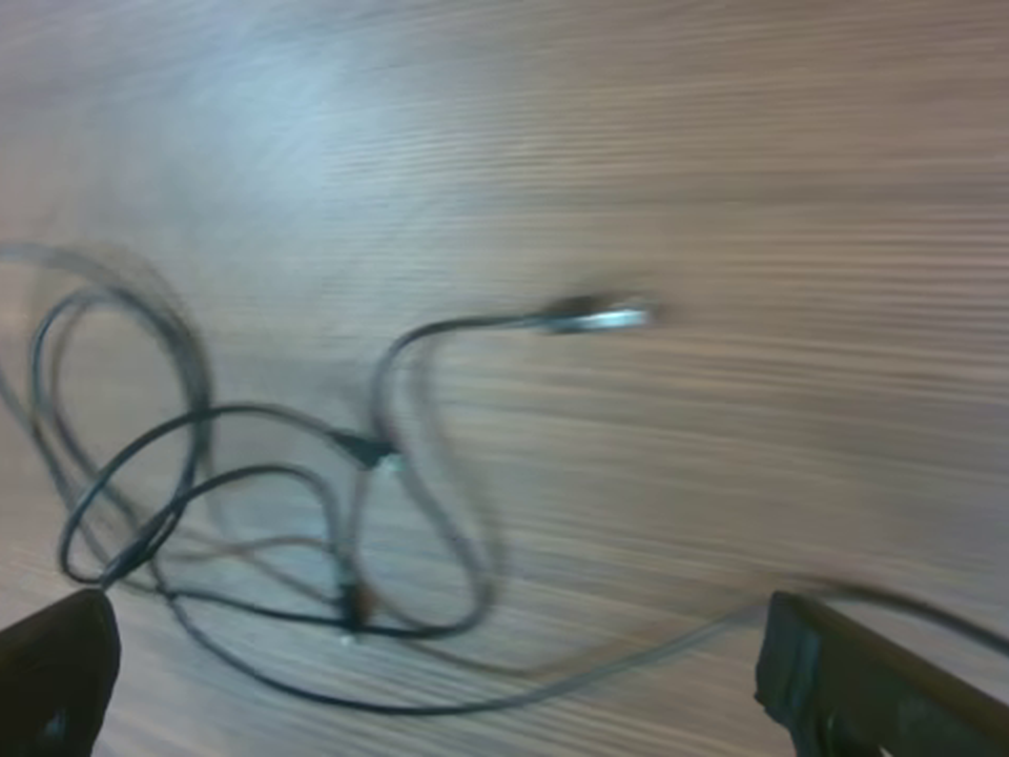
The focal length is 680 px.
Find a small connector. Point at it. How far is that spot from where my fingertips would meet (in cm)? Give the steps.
Where the fingertips would meet: pixel (448, 627), depth ~ 9.5 cm
Small connector: pixel (579, 314), depth ~ 21.7 cm
Forward = object depth - fingertip depth = 21.7 - 9.5 = 12.2 cm
Right of the fingertips ~ 4.1 cm
Down from the fingertips ~ -5.5 cm
Straight-line distance = sqrt(forward**2 + right**2 + down**2) = sqrt(12.2**2 + 4.1**2 + (-5.5)**2) = 14.0 cm
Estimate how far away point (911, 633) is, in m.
0.201
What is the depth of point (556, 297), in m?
0.219
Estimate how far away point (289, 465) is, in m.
0.281
